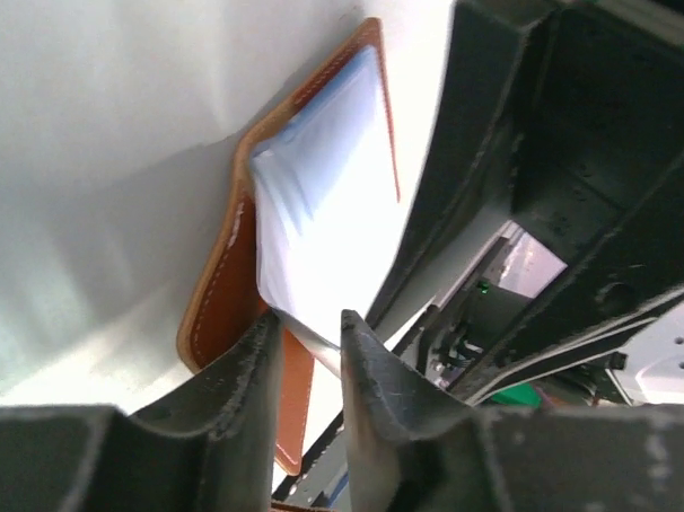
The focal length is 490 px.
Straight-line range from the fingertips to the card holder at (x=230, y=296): 1.1 inches.
